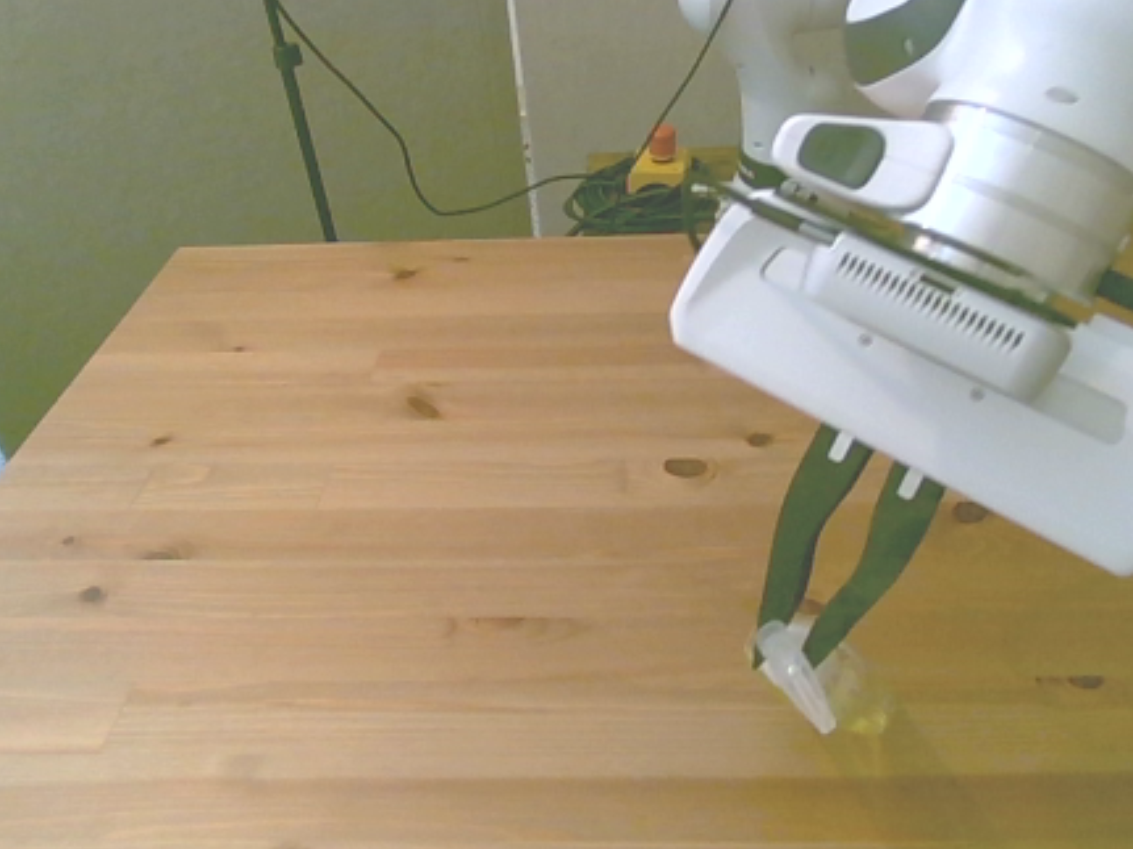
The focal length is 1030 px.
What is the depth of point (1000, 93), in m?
0.354
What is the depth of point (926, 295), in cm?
38.1
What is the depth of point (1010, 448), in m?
0.364
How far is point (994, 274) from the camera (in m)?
0.362
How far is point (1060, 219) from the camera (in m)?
0.346
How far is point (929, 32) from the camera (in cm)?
39.8
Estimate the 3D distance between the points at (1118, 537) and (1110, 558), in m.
0.008
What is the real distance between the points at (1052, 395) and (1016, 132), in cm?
9.3
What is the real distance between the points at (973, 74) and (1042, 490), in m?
0.148
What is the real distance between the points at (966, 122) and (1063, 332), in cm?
8.1
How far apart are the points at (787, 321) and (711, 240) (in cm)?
4.5
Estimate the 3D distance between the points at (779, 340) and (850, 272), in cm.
3.8
